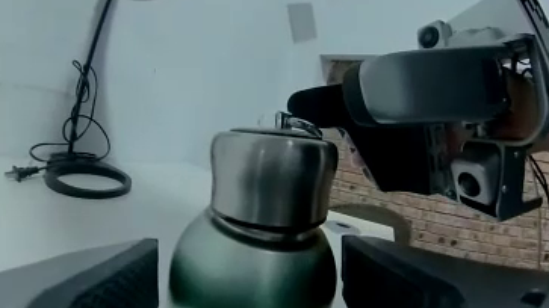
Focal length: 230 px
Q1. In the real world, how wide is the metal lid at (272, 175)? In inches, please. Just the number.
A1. 1.9

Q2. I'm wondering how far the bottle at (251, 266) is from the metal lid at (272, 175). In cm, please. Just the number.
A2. 3.6

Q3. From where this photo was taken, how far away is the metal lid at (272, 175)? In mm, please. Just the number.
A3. 82

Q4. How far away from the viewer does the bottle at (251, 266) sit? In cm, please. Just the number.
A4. 7.8

